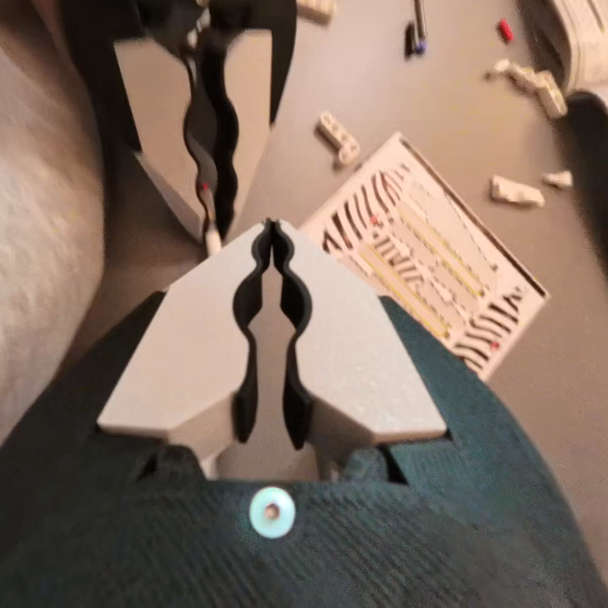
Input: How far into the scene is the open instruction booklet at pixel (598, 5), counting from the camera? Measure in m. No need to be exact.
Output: ~0.25m
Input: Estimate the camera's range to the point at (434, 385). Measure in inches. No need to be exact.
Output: ~3in
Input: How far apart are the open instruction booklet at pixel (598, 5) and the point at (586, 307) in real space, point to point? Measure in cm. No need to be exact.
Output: ~21cm
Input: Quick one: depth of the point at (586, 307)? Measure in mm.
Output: ~264mm
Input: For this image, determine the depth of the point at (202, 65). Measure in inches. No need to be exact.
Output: ~6in
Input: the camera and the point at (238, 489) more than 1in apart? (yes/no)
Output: Yes
